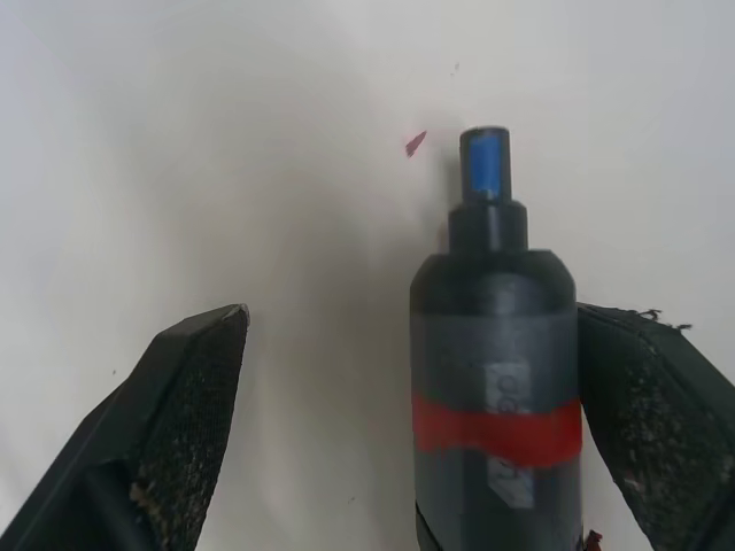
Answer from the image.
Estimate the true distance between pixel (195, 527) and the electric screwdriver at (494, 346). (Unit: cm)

It comes to 5.7 centimeters.

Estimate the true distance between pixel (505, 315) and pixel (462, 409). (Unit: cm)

It comes to 1.9 centimeters.

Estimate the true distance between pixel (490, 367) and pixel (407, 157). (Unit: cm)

It comes to 5.6 centimeters.

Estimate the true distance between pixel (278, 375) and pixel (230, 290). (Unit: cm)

It comes to 2.5 centimeters.

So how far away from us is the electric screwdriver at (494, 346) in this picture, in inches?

It's 3.1 inches away.

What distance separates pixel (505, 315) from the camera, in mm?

79 millimeters, roughly.

